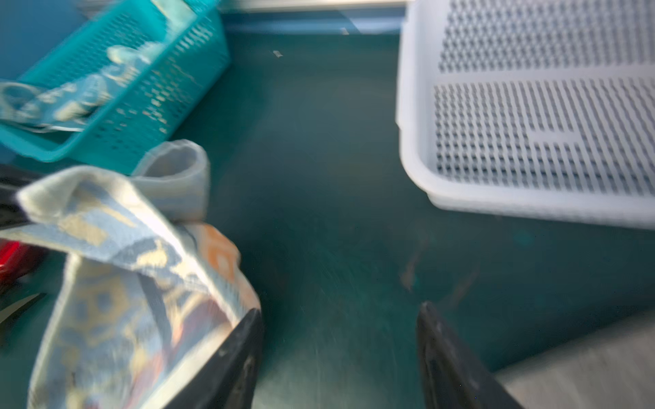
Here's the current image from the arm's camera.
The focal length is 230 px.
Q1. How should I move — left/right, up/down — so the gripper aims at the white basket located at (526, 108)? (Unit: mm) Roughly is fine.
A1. 249mm right, then 42mm up

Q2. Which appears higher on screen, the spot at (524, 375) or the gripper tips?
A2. the gripper tips

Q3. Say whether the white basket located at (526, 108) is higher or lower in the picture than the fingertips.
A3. higher

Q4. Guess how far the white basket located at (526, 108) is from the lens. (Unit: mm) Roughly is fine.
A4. 284mm

